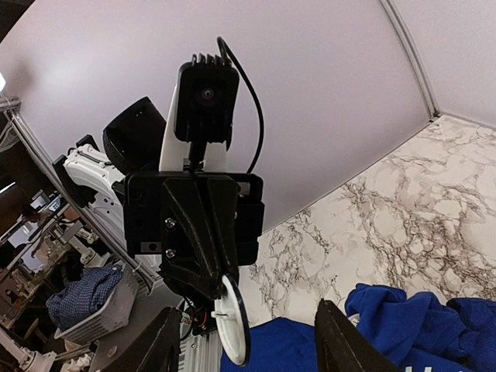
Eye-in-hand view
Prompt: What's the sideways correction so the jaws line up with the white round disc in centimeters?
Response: 0.6cm to the left

